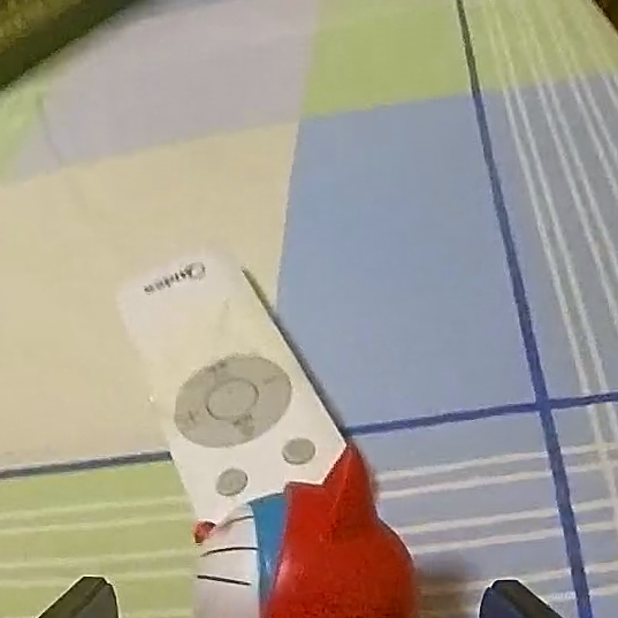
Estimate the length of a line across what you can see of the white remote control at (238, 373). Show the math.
True span ≈ 4.0 cm
Opposite edges: (154, 408), (292, 352)
Span in the image = √((292 - 154)² + (408 - 352)²) = 149 px
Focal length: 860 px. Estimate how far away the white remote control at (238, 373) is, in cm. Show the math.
Depth = focal length · true span / span in the image = 860 · 4.0 / 149 = 23.1 cm
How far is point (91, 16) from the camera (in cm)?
48.7
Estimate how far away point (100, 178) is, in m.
0.355
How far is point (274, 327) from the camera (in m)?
0.245
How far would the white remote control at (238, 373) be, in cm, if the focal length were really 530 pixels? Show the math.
Depth = focal length · true span / span in the image = 530 · 4.0 / 149 = 14.2 cm
